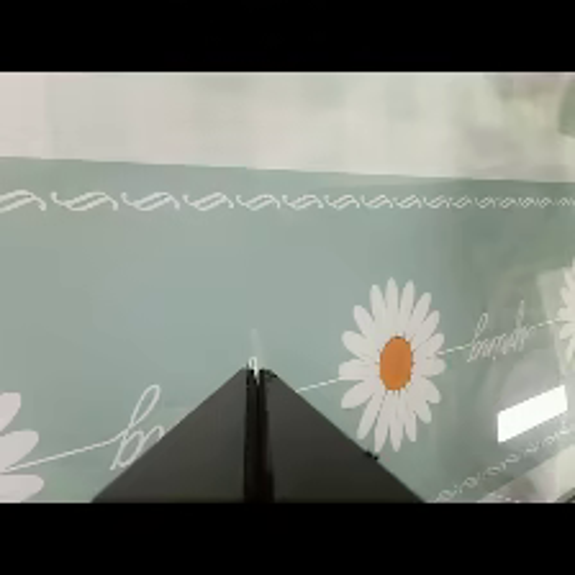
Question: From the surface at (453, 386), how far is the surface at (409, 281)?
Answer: 10.2cm

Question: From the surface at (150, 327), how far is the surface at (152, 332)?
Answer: 0.3cm

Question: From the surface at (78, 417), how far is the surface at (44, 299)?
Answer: 5.7cm

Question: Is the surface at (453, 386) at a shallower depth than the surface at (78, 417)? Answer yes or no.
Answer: no

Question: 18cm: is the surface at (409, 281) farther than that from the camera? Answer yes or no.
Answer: yes

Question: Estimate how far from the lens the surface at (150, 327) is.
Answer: 31.0cm

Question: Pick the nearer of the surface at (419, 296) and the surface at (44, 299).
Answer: the surface at (44, 299)

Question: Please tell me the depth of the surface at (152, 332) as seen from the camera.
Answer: 31.1cm

